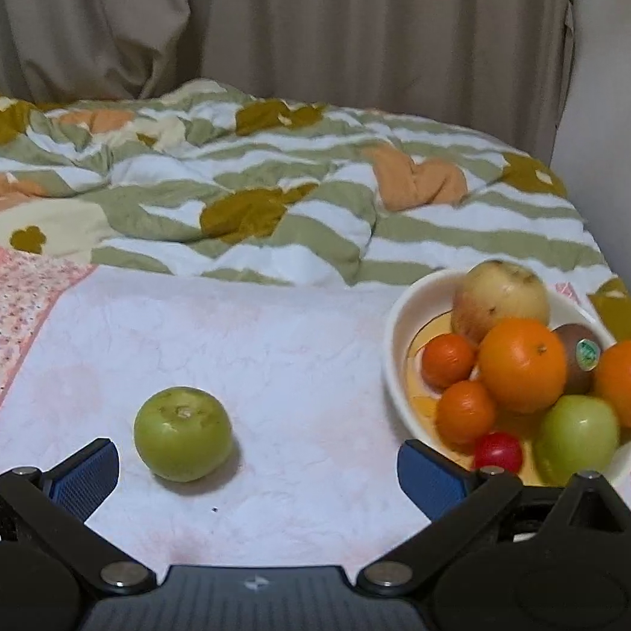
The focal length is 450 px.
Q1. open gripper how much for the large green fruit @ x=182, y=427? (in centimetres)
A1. My estimate is 5.0 centimetres.

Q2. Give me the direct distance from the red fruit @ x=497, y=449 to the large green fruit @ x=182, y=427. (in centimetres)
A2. Looks like 16.8 centimetres.

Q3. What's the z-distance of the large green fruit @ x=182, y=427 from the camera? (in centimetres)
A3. Roughly 21.6 centimetres.

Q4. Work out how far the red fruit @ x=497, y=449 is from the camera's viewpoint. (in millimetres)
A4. I'd say 213 millimetres.

